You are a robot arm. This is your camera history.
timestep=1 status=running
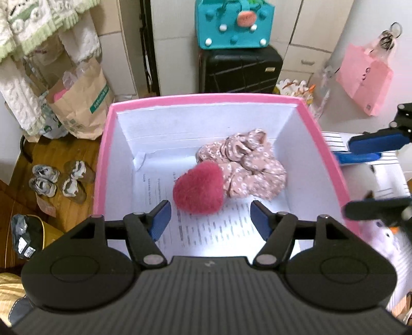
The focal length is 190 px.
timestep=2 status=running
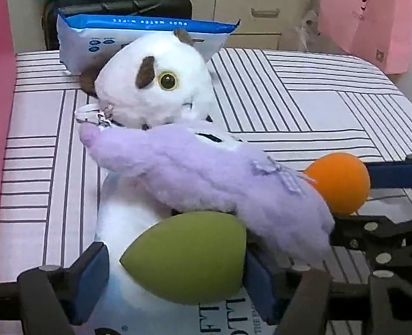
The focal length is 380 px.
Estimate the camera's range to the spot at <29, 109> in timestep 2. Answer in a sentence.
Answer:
Seen from the camera, the spot at <29, 109> in timestep 2 lies at a depth of 10.9 in.
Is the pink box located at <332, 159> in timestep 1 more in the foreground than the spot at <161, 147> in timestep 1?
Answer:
yep
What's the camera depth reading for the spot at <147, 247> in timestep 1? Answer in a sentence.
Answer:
Seen from the camera, the spot at <147, 247> in timestep 1 lies at a depth of 2.7 in.
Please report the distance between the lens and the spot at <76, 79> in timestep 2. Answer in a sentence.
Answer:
The depth at the spot at <76, 79> in timestep 2 is 12.3 in.
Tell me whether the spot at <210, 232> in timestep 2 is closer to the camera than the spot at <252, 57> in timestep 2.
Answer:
yep
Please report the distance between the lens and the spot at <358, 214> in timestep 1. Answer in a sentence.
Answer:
Seen from the camera, the spot at <358, 214> in timestep 1 lies at a depth of 3.8 in.
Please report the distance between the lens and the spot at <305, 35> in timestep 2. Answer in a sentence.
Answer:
The z-distance from the camera to the spot at <305, 35> in timestep 2 is 45.8 in.
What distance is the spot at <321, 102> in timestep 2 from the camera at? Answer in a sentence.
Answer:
The range from the camera to the spot at <321, 102> in timestep 2 is 13.4 in.
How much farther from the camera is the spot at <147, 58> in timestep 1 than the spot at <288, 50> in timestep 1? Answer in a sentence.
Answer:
The difference in camera distance, the spot at <147, 58> in timestep 1 minus the spot at <288, 50> in timestep 1, is 6.4 in.
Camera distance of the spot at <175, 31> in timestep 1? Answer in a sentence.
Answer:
The depth at the spot at <175, 31> in timestep 1 is 28.9 in.
